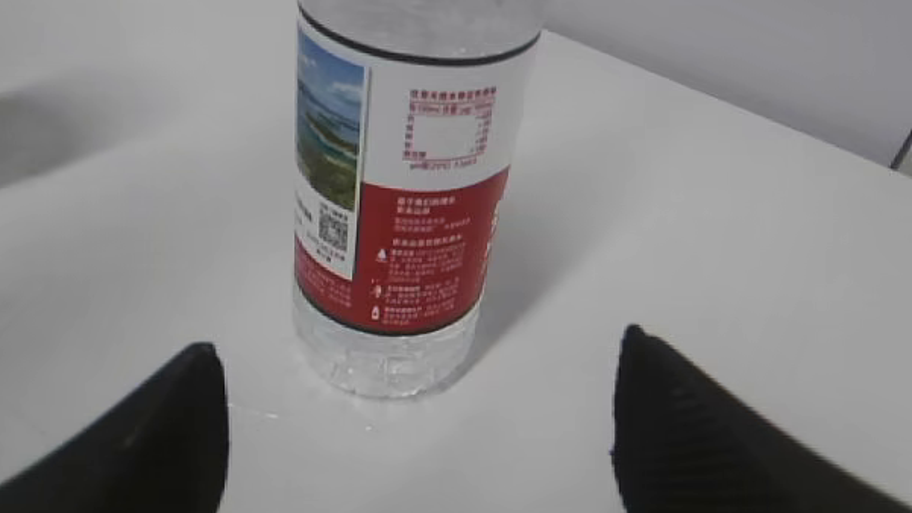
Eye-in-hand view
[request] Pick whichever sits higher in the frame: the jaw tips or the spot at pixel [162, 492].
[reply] the jaw tips
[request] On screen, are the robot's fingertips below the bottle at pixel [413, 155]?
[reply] yes
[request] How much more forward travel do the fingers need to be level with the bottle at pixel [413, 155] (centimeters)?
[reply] 7.7 cm
